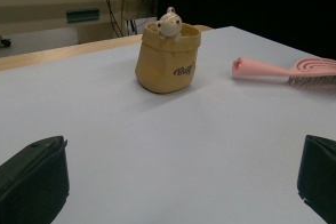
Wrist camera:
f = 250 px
What width must the gripper clear to close on the pouch seen at (168, 57)?
Answer:
~74 millimetres
